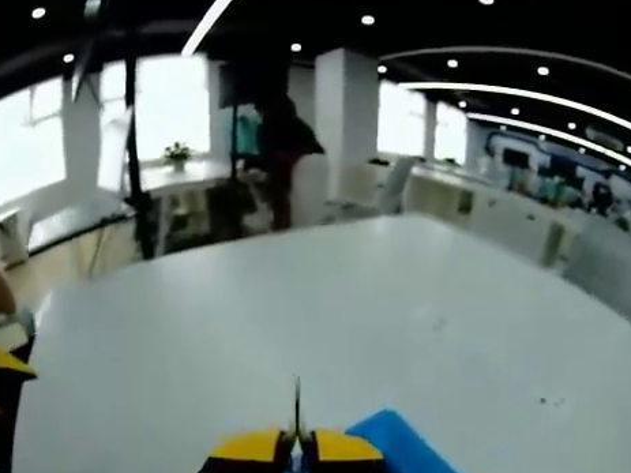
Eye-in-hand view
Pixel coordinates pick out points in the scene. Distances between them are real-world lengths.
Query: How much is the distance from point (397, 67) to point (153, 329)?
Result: 4.63 metres
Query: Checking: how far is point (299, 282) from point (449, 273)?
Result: 0.33 metres
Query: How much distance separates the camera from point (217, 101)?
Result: 3.58 metres
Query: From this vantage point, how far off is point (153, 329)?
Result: 0.35 metres
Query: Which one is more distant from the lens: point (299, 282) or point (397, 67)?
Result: point (397, 67)
